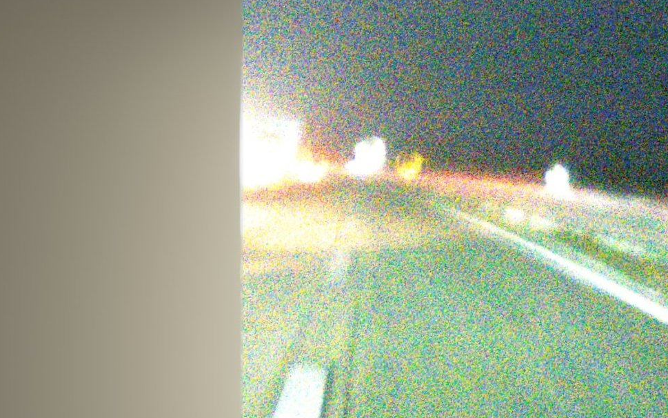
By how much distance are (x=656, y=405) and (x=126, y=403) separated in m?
3.41

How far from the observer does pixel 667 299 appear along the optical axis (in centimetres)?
1238

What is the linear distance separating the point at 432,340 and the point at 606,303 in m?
3.41

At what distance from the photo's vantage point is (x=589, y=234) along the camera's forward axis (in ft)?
69.9

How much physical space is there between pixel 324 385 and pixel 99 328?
9.47ft

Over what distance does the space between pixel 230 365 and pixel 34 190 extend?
2636mm

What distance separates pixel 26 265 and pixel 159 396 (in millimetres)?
3024

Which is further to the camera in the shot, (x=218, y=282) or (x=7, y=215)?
(x=218, y=282)

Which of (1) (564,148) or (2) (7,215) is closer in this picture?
(2) (7,215)

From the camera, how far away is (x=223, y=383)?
778 cm

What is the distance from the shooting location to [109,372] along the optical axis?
815 cm

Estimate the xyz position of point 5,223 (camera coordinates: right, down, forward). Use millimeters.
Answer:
(-2855, 120, 9899)

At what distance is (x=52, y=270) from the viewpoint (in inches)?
391

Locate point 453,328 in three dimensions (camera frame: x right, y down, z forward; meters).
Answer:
(1.11, 1.05, 10.26)

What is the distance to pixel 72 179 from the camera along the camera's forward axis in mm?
10009

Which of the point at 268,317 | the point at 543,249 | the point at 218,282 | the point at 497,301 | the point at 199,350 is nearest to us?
the point at 199,350

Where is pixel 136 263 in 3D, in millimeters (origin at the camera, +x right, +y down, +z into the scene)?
(-1803, 466, 10316)

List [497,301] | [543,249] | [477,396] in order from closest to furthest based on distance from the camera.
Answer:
[477,396] < [497,301] < [543,249]

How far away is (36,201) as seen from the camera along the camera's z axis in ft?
32.6

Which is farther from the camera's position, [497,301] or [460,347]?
[497,301]

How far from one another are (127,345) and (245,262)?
7.37 metres

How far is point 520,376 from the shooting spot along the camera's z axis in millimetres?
8150

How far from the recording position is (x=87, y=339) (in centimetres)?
972
